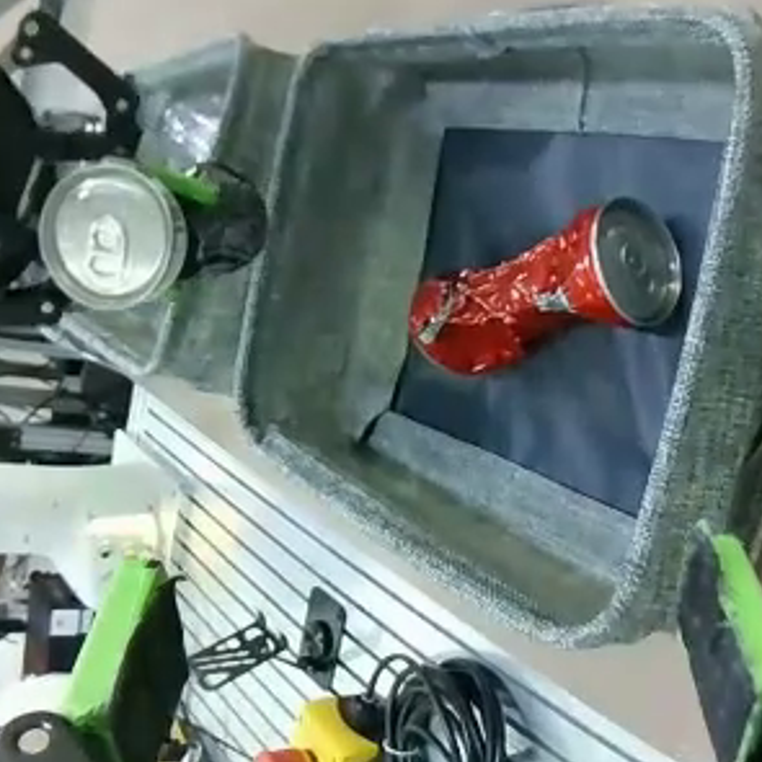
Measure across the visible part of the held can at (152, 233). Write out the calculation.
True span ≈ 4.7 cm
Edges: (152, 174), (152, 300)
Apparent span = 300 - 174 = 126 px
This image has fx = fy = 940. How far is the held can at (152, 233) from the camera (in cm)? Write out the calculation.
Depth = focal length × true span / apparent span = 940 × 4.7 / 126 = 35.1 cm
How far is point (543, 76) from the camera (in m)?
0.43
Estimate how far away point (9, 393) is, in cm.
245.7
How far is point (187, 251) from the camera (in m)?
0.36
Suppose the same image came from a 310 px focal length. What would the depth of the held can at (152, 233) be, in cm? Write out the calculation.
Depth = focal length × true span / apparent span = 310 × 4.7 / 126 = 11.6 cm
